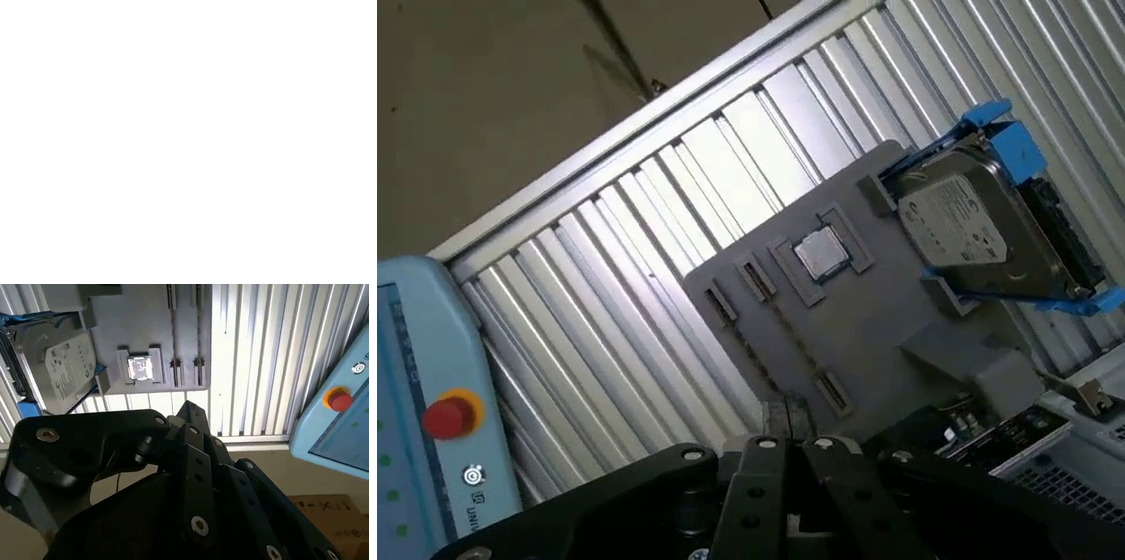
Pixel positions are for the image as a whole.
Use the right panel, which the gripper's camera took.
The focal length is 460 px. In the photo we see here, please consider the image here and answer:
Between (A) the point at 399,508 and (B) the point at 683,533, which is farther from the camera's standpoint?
(A) the point at 399,508

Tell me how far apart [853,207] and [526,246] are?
26.5cm

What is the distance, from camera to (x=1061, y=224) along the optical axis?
8.78 inches

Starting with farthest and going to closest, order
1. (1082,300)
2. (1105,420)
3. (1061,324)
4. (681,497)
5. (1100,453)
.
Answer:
(1061,324)
(1105,420)
(1100,453)
(1082,300)
(681,497)

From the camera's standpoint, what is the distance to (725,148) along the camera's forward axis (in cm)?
37.2

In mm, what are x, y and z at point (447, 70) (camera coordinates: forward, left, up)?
(1081, 720, 510)

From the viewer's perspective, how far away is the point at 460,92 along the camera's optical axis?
108.4 centimetres

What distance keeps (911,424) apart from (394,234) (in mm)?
1256

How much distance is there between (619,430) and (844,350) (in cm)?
19.7

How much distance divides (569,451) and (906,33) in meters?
0.44

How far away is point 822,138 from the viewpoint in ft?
1.22

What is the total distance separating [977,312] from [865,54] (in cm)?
22.9

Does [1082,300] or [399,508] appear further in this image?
[399,508]

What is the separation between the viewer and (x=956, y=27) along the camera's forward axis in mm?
370

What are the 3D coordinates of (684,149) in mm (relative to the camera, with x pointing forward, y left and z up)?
(374, 54, 110)

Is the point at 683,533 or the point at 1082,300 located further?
the point at 1082,300

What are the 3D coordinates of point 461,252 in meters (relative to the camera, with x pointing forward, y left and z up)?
(0.371, 0.235, 0.027)

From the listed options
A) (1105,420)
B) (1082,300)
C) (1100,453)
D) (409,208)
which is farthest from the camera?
(409,208)

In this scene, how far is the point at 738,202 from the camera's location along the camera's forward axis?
37.4 cm

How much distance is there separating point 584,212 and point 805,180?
181mm

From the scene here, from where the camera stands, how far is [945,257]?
328 mm

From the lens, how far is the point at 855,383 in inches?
14.74

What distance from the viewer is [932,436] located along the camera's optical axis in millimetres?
308
